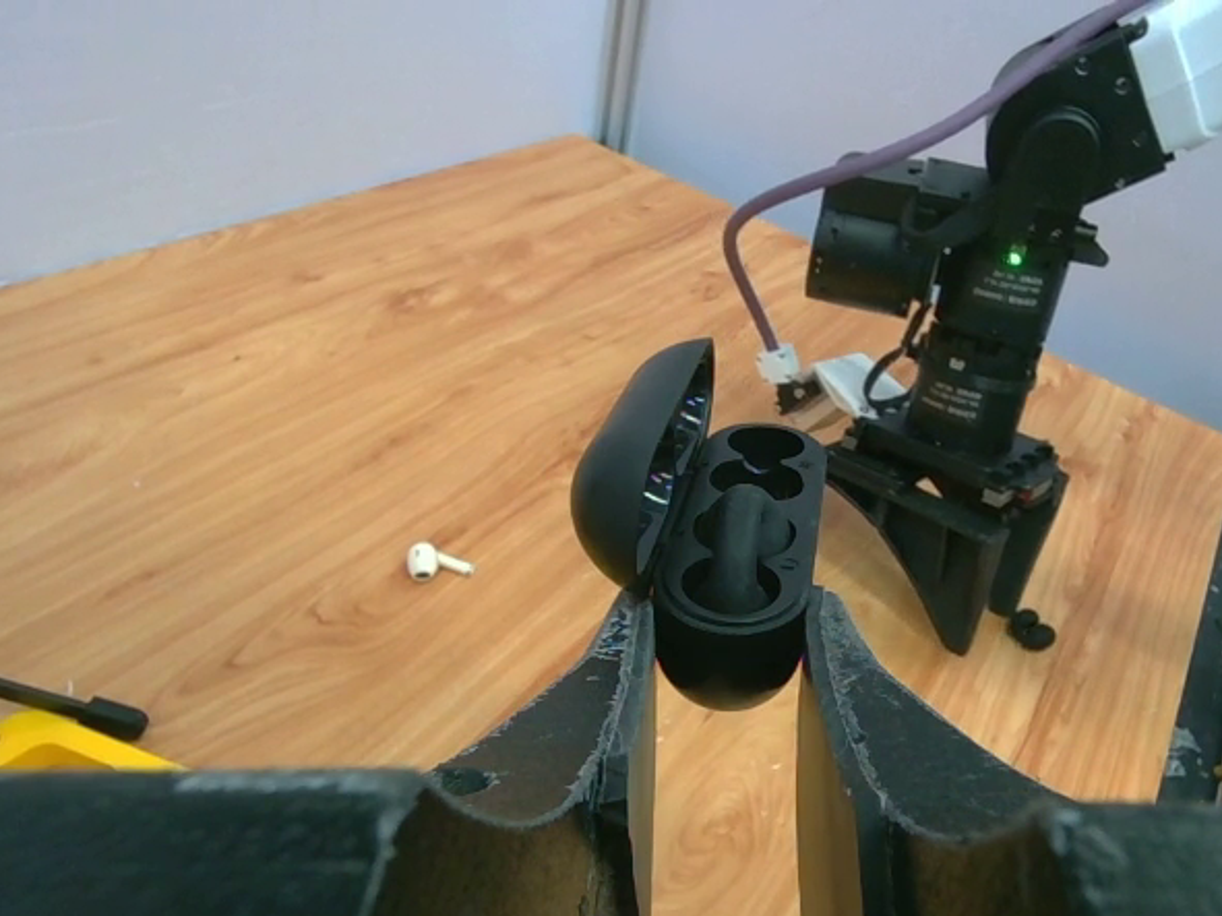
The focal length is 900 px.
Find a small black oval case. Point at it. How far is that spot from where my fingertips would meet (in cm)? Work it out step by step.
Where the fingertips would meet: pixel (735, 609), depth: about 14.9 cm
Small black oval case: pixel (693, 511), depth: about 13.9 cm
Forward = object depth - fingertip depth = 13.9 - 14.9 = -1.0 cm
Right of the fingertips: about -0.6 cm
Down from the fingertips: about -1.6 cm
Straight-line distance = sqrt(forward^2 + right^2 + down^2) = sqrt((-1.0)^2 + (-0.6)^2 + (-1.6)^2) = 2.0 cm
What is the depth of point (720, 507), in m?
0.14
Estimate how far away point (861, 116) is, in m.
0.83
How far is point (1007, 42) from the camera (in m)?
0.74
